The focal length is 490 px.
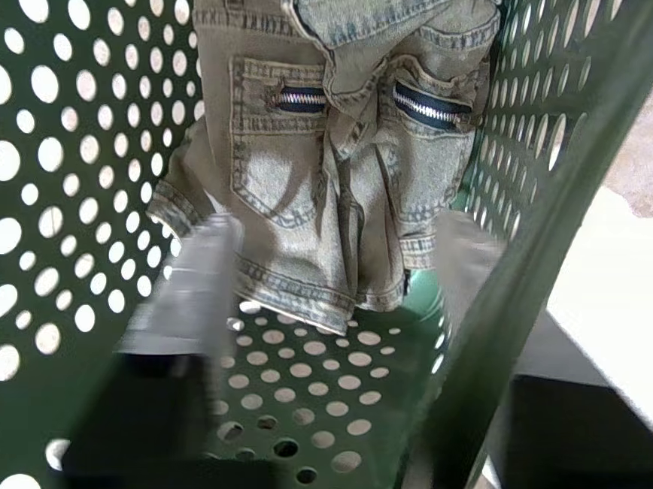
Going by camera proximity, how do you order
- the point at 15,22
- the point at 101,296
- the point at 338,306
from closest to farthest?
1. the point at 15,22
2. the point at 101,296
3. the point at 338,306

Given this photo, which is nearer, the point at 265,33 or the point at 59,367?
the point at 59,367

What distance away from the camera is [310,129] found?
1.209 ft

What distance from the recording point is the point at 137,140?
29.2 centimetres

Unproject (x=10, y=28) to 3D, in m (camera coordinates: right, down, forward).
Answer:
(-0.127, -0.087, 0.185)

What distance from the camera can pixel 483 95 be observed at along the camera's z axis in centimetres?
36.2

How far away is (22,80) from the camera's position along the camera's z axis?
19.5cm

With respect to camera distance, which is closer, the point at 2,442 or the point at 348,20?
the point at 2,442

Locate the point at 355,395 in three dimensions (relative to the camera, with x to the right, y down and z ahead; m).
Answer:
(0.020, 0.110, 0.356)

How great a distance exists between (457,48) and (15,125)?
27.7cm

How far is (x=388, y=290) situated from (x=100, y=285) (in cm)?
24.8

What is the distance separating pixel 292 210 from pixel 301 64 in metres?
0.11

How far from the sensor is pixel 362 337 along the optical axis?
0.42 metres

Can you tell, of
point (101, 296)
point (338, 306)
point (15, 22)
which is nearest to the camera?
point (15, 22)

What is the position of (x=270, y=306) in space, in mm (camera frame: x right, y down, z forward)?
(-47, 52, 403)

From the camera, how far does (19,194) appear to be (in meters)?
0.20

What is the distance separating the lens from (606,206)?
40.5 cm

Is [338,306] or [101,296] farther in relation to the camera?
[338,306]

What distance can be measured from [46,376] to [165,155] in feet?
0.57

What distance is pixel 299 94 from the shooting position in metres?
0.36

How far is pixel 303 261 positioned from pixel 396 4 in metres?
0.20

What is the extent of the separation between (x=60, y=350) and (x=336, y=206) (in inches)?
9.06

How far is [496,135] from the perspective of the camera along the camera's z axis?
278 millimetres
